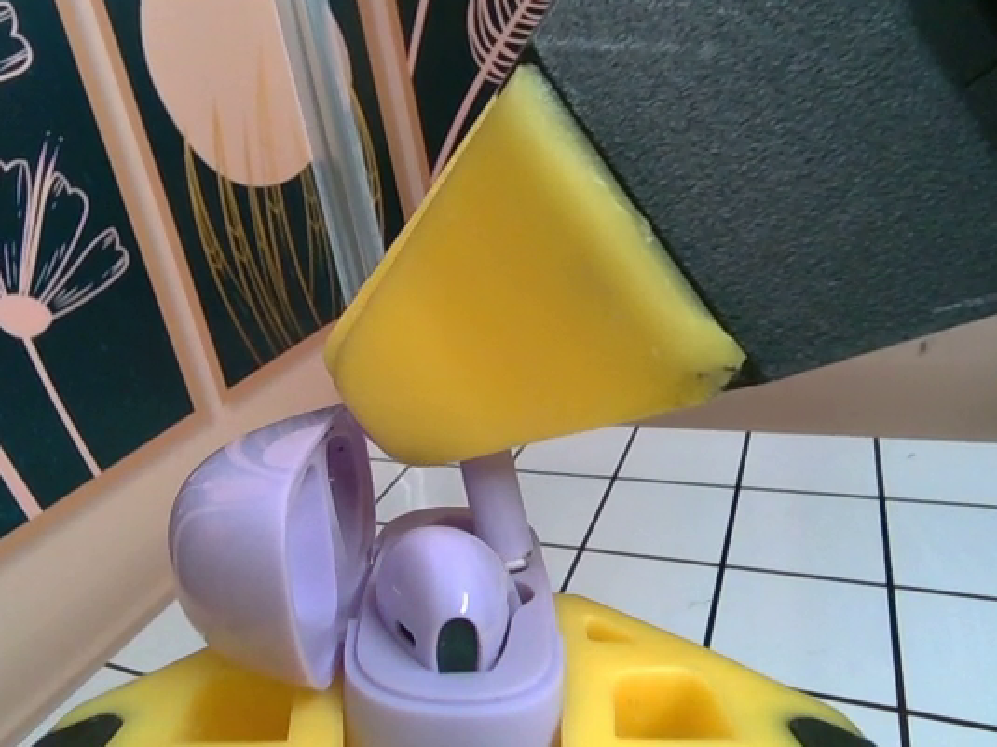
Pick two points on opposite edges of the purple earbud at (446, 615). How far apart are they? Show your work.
True size ≈ 1.3 cm
Endpoints: (446, 526), (446, 671)
Apparent size = 671 − 526 = 145 px
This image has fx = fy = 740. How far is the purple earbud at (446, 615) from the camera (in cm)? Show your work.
Depth = focal length × true size / apparent size = 740 × 1.3 / 145 = 6.6 cm
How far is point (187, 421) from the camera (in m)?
0.645
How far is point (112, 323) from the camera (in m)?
0.578
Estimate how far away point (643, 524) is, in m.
0.566
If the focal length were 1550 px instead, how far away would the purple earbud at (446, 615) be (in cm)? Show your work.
Depth = focal length × true size / apparent size = 1550 × 1.3 / 145 = 13.9 cm
